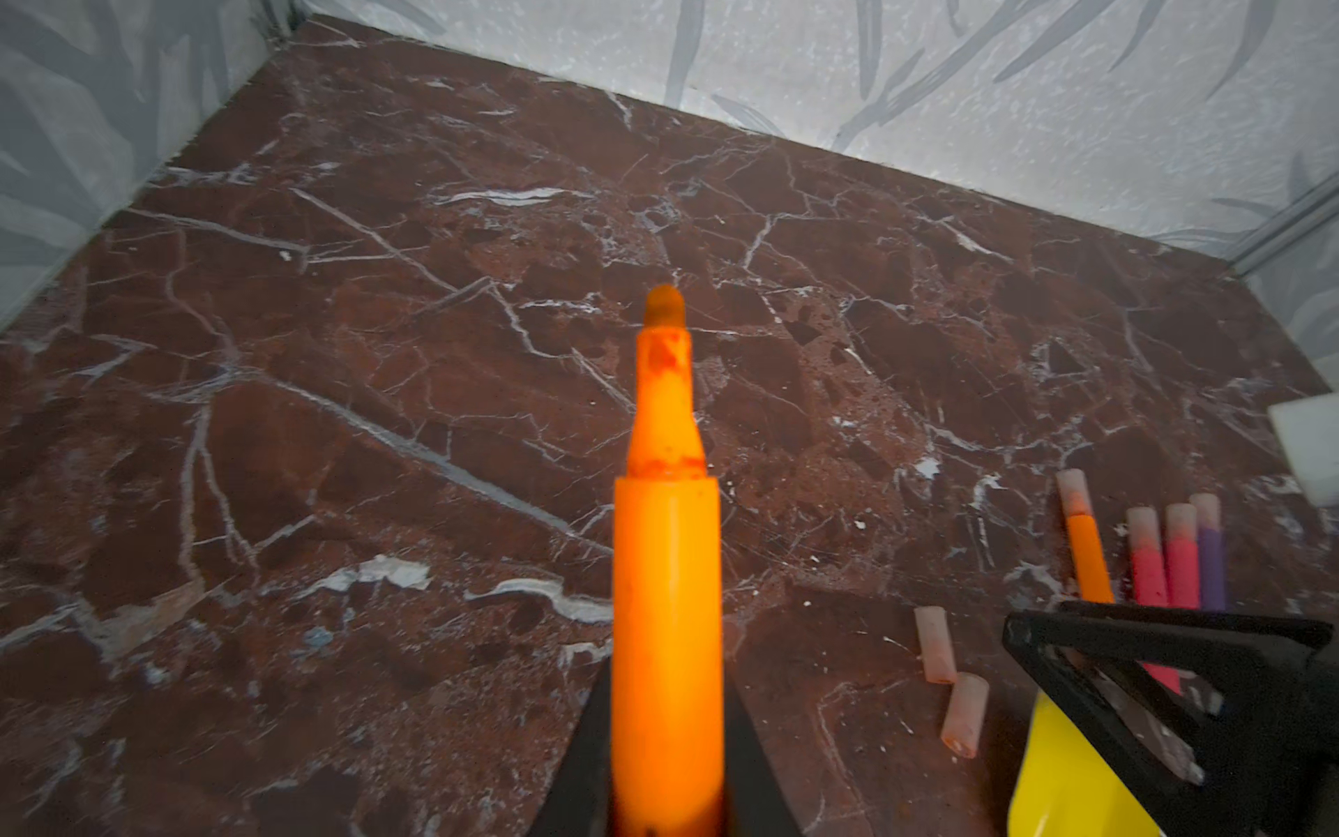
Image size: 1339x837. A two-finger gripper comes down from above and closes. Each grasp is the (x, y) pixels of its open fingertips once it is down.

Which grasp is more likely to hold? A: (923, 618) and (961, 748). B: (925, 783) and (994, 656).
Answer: B

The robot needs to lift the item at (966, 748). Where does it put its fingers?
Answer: [[918, 591], [968, 783]]

